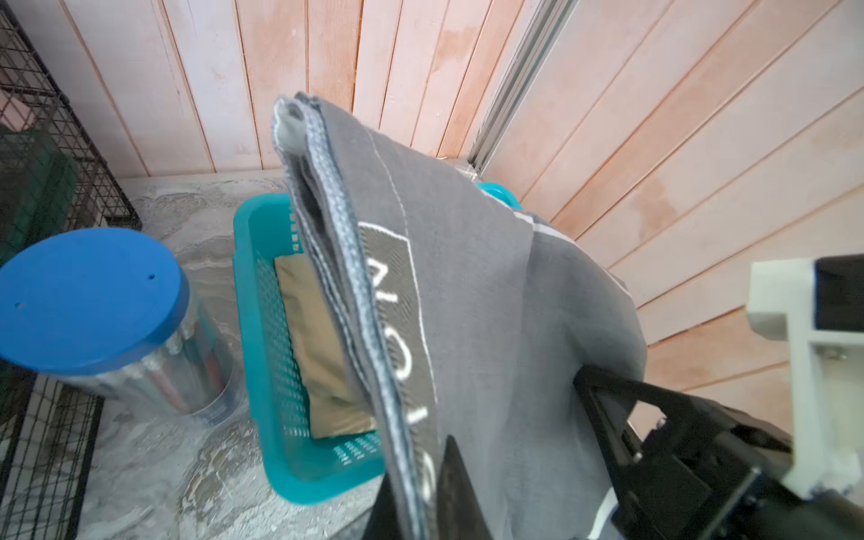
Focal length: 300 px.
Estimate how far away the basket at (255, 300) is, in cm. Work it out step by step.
True size ≈ 23.7 cm
Opposite edges: (233, 219), (337, 496)
Size in the image = √((337 - 233)² + (496 - 219)²) = 296 px
Distance = focal length × true size / size in the image = 300 × 23.7 / 296 = 24.0 cm
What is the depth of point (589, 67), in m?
0.432
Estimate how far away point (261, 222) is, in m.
0.308
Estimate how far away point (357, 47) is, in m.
0.391
